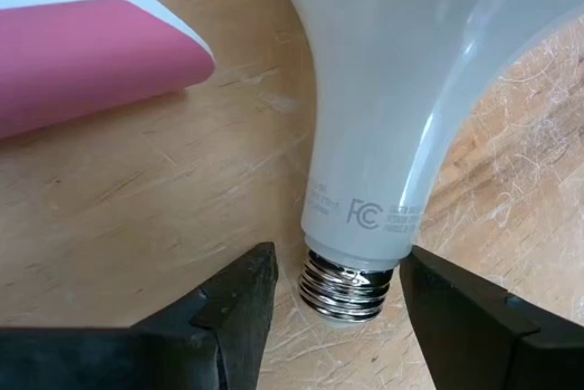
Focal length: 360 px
Pointing the fingers straight at the shiny fitting at (343, 292) calls for a shift of 3 millimeters right and 3 millimeters down.
Seen from the camera, the shiny fitting at (343, 292) lies at a depth of 98 millimeters.
